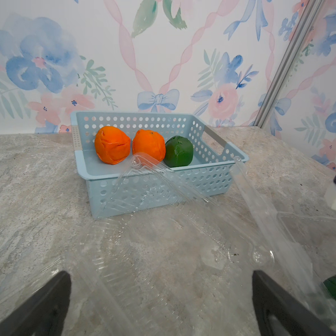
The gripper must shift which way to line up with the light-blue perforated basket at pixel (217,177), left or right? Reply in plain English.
Going by the photo, right.

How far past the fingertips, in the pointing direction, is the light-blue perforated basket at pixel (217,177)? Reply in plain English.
About 24.3 cm along the axis.

